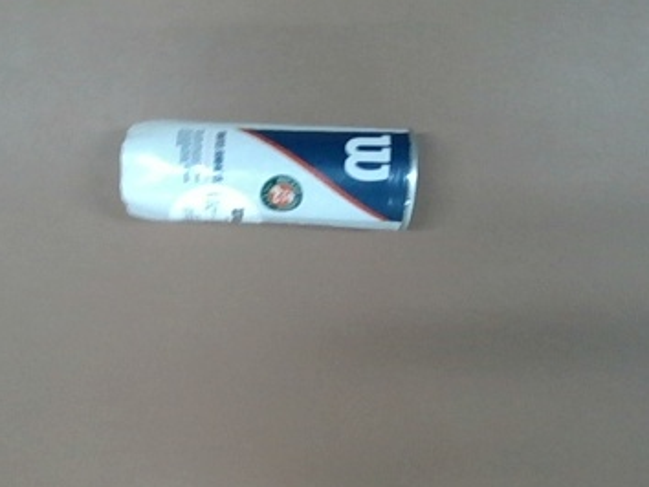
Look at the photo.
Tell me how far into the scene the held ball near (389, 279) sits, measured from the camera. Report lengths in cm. I can't see the held ball here.
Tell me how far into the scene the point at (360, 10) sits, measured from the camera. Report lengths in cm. 56.5 centimetres.
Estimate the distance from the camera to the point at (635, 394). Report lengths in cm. 61.8 centimetres.
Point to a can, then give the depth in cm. (268, 176), 50.2 centimetres
